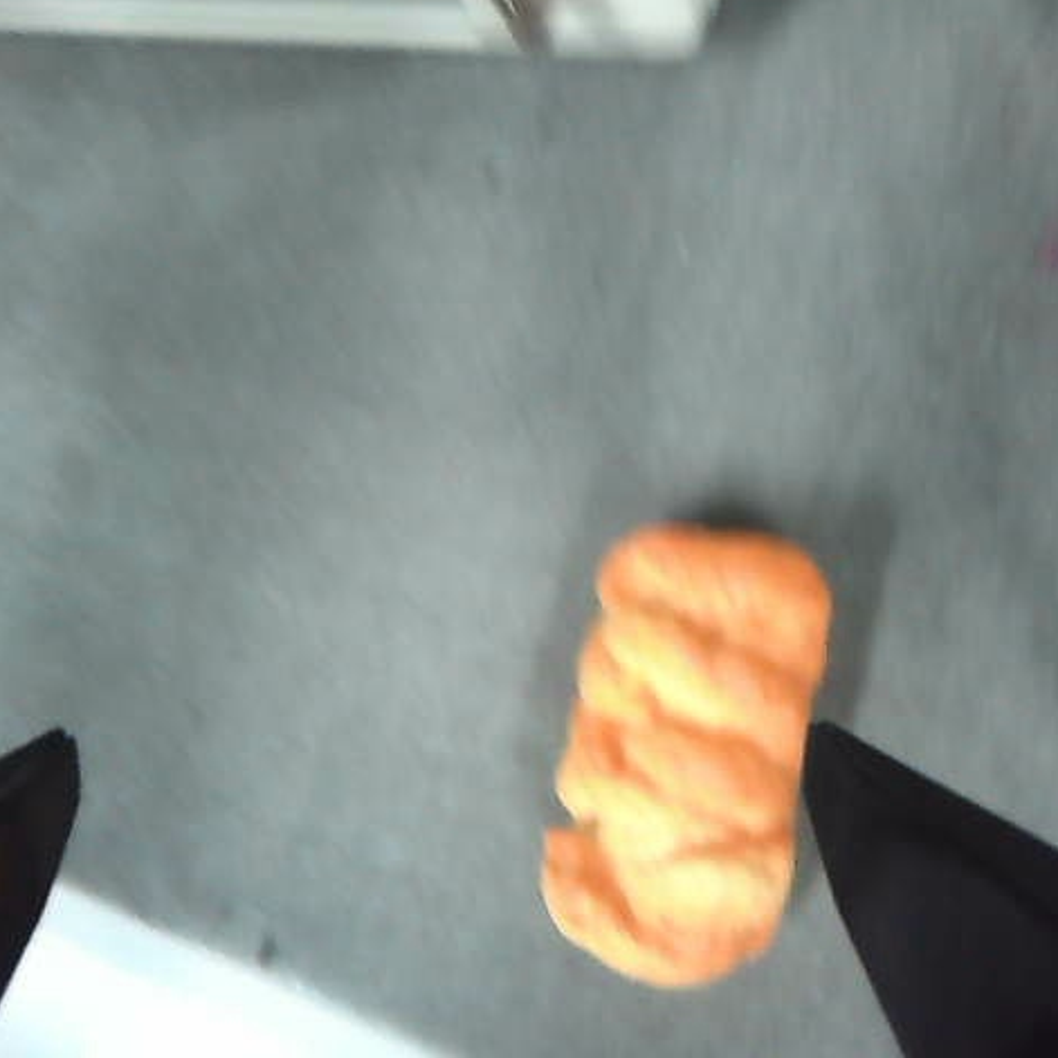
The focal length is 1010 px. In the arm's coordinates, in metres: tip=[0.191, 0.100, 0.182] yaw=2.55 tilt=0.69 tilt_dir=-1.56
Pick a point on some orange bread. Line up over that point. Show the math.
Orange bread: pixel (690, 751)
Going straight down, the gripper lands at: (668, 735)
Offset right in the image ≈ 0.005 m
Offset up in the image ≈ -0.004 m
Image right, in the arm's axes = (cos(yaw), sin(yaw)) = (cos(2.55), sin(2.55)) = (-0.830, 0.558)
Image up, in the arm's axes = (-sin(yaw), cos(yaw)) = (-0.558, -0.830)
Move = offset right * image right + offset up * image up = 0.005 * (-0.830, 0.558) + (-0.004) * (-0.558, -0.830) = (-0.002, 0.006) m
Target = tip + move = (0.191, 0.100) + (-0.002, 0.006) = (0.189, 0.106) m
Distance to move = sqrt((-0.002)^2 + 0.006^2) = 0.006 m
Lined up before the move (within 0.02 m)? 0.006 < 0.02, so yes
